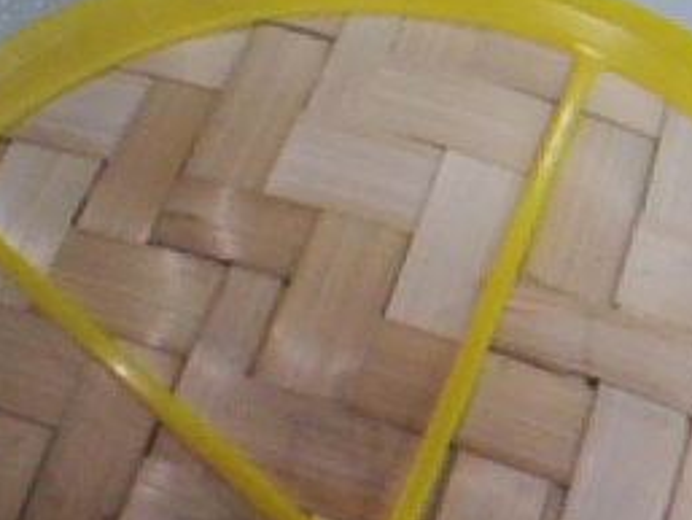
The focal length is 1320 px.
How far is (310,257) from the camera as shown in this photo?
0.21 meters

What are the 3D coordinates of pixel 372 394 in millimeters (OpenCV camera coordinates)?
(4, 21, 201)

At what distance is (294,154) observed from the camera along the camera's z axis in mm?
218

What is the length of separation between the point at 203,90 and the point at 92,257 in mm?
34

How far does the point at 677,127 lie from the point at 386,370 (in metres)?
0.07

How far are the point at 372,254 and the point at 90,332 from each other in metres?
0.05

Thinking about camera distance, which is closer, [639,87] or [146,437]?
[146,437]

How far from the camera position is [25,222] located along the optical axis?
21.5 cm

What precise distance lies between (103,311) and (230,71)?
0.153 feet

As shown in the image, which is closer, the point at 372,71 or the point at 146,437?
the point at 146,437

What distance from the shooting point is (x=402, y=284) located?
0.21 meters

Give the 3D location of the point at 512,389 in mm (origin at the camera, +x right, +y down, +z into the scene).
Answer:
(26, 20, 203)

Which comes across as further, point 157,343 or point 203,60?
point 203,60

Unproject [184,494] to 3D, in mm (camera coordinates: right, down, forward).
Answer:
(-24, 35, 197)

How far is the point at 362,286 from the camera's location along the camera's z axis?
208 millimetres

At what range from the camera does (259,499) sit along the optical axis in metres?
0.20

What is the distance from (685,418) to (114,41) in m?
0.11

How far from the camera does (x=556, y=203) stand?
0.22 metres

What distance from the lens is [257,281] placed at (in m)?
0.21

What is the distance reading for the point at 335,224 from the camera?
0.21 metres

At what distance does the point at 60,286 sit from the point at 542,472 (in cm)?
8.1
